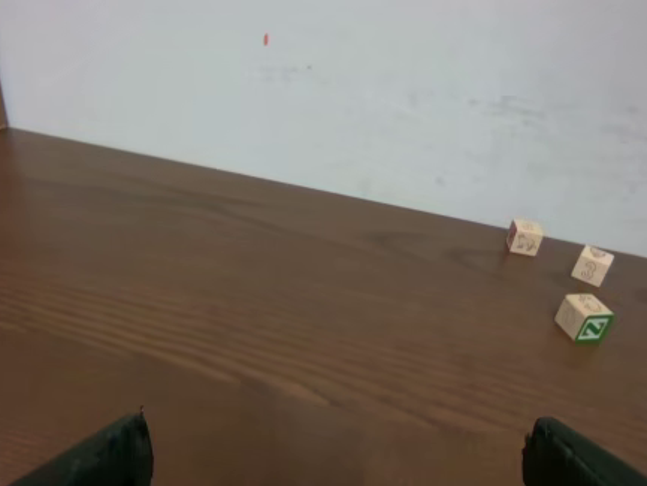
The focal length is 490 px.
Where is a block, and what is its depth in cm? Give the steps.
Position in the image: (583, 316)
Opposite edges: (563, 301), (605, 335)
Span in pixels = √((605 - 563)² + (335 - 301)²) = 54 px
Real span ≈ 4.5 cm
Depth = focal length · real span / span in pixels = 490 · 4.5 / 54 = 40.8 cm
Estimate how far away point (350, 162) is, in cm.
60.2
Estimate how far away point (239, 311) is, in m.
0.396
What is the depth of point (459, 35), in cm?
51.0
